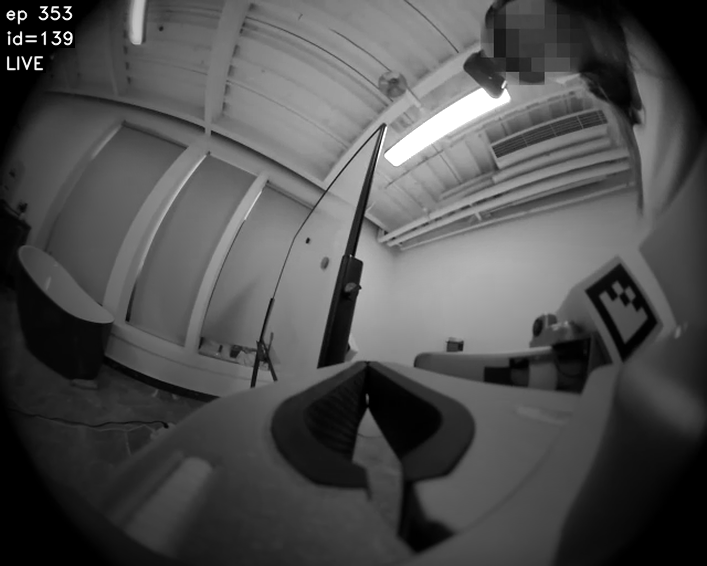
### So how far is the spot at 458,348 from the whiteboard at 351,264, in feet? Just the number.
5.3

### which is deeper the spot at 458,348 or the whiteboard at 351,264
spot at 458,348

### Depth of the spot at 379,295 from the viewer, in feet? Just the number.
7.4

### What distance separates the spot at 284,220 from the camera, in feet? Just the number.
5.8

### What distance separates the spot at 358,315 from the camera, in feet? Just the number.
6.6

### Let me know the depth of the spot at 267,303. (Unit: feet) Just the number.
5.0

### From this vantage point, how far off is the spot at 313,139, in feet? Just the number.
4.5

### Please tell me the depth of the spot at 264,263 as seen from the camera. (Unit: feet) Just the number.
5.1

